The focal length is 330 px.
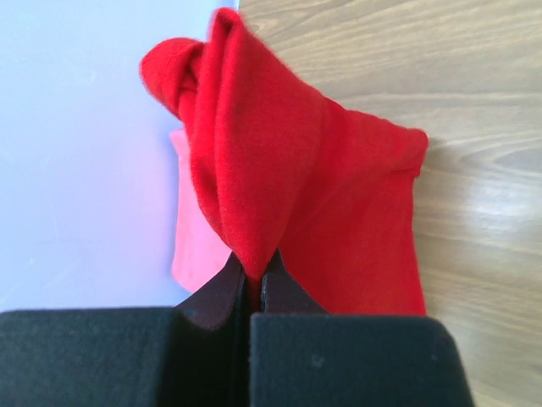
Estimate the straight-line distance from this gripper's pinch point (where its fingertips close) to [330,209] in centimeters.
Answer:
5.0

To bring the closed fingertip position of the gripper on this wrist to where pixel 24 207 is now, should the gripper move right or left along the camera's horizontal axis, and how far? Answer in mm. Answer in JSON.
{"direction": "left", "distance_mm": 242}

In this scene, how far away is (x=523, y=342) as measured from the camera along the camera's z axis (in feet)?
0.78

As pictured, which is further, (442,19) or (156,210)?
(156,210)

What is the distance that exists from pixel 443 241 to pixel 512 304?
64 millimetres

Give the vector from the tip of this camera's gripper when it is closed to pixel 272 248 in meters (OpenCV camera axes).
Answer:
(0.006, -0.005, -0.035)

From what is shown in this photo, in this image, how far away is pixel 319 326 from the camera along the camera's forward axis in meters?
0.03

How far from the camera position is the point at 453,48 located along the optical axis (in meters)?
0.27

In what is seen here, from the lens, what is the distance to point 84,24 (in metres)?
0.34

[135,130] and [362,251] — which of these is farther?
[135,130]

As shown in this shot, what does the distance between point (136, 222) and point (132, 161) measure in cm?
7.8

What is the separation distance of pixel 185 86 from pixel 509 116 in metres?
0.25

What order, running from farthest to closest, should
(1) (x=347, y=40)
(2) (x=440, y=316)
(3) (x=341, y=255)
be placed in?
(1) (x=347, y=40) → (2) (x=440, y=316) → (3) (x=341, y=255)

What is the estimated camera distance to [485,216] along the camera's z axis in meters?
0.25

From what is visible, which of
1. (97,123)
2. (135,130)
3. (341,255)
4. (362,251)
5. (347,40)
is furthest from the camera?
(135,130)

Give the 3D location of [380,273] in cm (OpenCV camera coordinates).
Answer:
(7.5, 4.6, 23.2)

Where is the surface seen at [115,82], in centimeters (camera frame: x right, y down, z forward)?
(-18.2, -14.4, 37.9)

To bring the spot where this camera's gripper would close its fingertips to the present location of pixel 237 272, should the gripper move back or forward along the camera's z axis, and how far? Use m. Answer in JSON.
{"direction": "back", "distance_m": 0.044}

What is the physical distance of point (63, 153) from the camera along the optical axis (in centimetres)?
34.8

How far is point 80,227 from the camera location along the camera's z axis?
37.1 cm

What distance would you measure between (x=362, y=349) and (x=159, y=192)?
1.454ft

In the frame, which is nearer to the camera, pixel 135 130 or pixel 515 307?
pixel 515 307

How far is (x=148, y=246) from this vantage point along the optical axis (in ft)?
1.45

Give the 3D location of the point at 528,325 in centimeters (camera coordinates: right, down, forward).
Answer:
(18.3, 8.4, 23.5)

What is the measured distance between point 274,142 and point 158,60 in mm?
58

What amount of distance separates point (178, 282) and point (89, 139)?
8.27 inches

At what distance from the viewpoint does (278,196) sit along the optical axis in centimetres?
11.6
